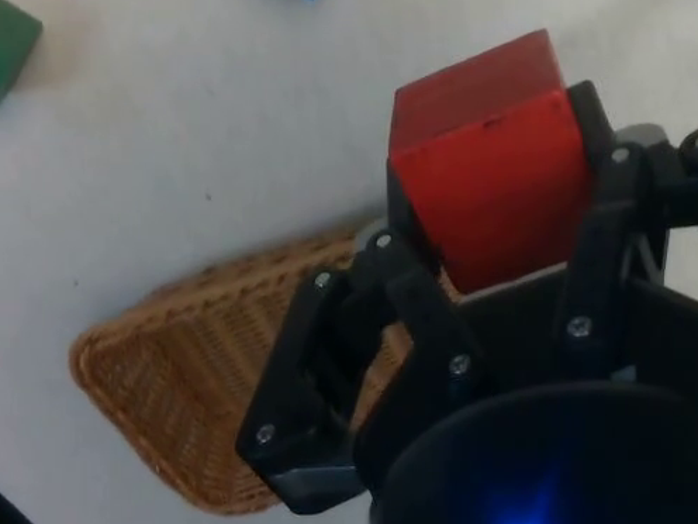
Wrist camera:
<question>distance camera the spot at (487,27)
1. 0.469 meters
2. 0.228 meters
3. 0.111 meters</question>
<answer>1. 0.469 meters</answer>
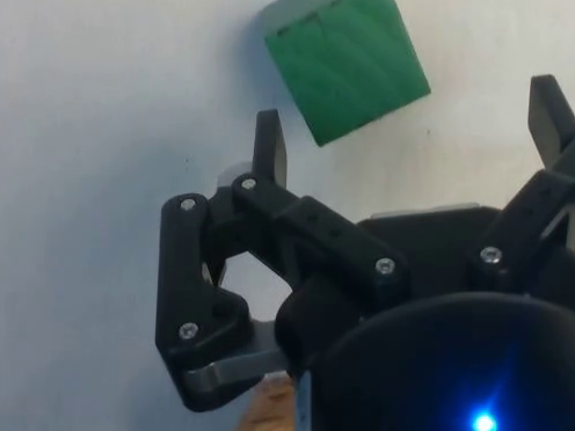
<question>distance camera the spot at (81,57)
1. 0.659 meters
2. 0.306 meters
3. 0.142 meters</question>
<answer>2. 0.306 meters</answer>
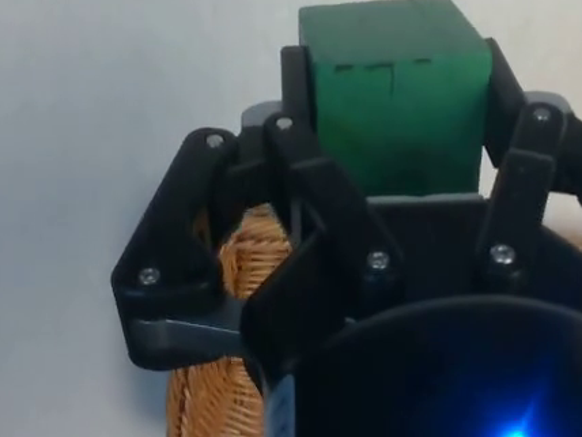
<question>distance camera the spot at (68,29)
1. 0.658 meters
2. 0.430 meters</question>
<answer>2. 0.430 meters</answer>
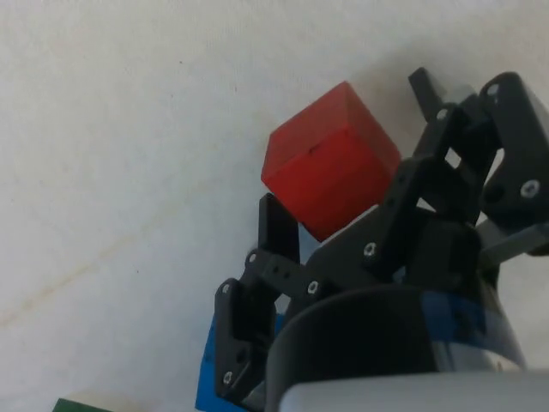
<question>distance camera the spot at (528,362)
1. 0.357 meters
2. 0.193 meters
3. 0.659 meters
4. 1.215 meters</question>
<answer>1. 0.357 meters</answer>
